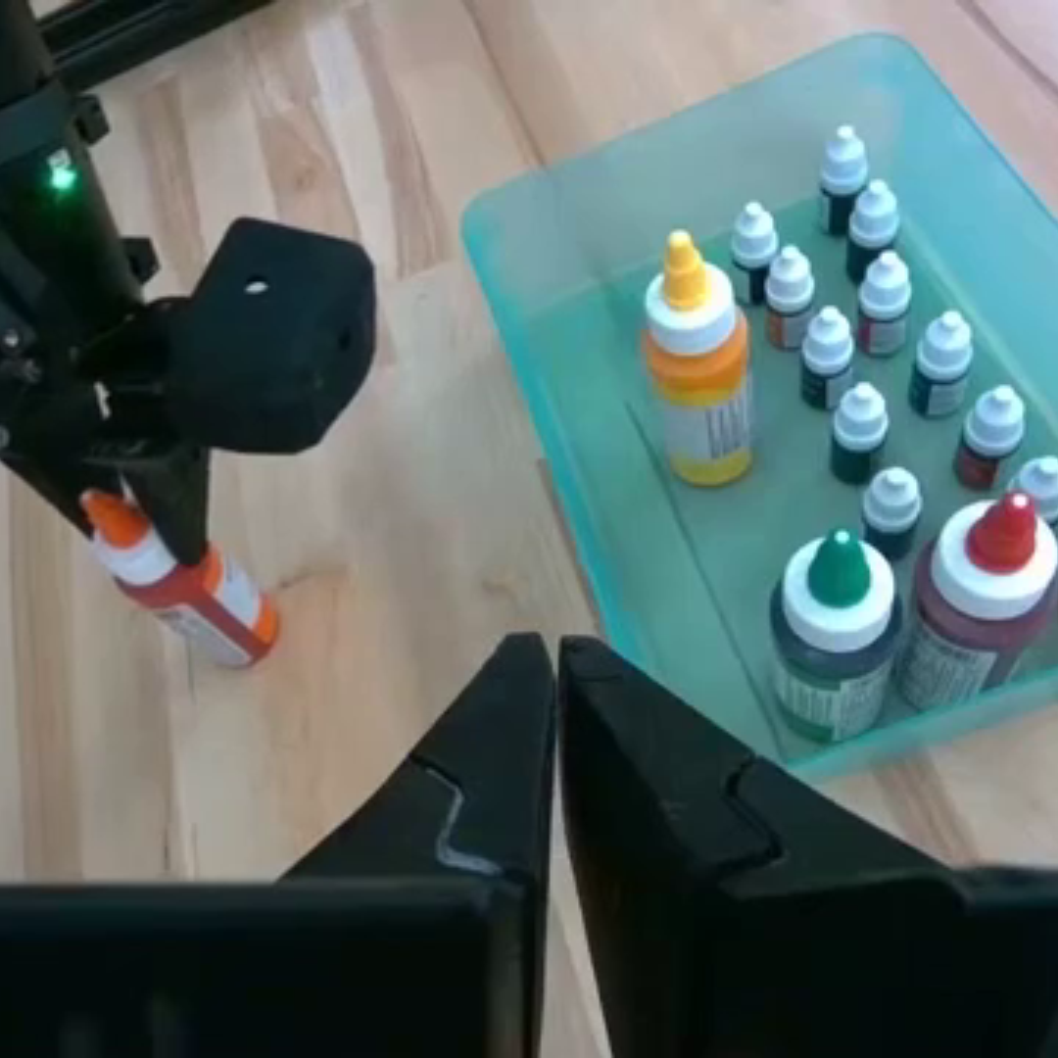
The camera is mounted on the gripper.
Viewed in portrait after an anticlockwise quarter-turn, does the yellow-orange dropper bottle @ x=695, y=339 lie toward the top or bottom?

Top

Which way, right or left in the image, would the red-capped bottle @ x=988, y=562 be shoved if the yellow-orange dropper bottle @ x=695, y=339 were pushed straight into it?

Right

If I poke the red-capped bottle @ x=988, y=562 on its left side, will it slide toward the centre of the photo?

No

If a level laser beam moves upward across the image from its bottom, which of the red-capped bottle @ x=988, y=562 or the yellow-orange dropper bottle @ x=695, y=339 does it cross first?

The red-capped bottle

